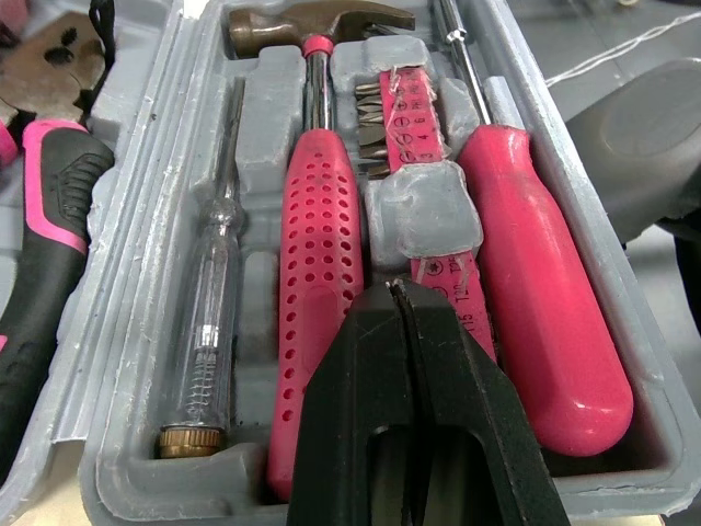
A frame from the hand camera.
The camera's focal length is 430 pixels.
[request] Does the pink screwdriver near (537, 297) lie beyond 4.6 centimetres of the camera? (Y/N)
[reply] Y.
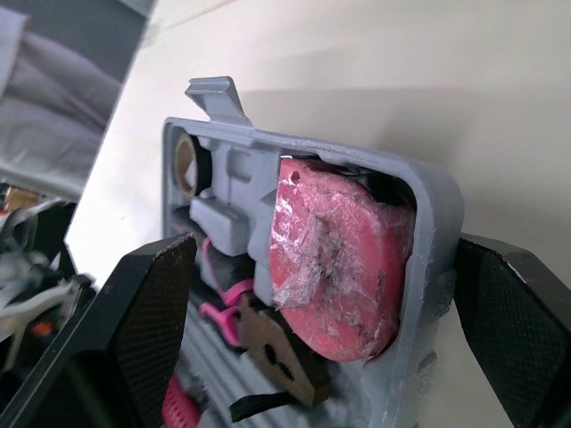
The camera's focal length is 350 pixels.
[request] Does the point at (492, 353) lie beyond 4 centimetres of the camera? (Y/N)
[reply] Y.
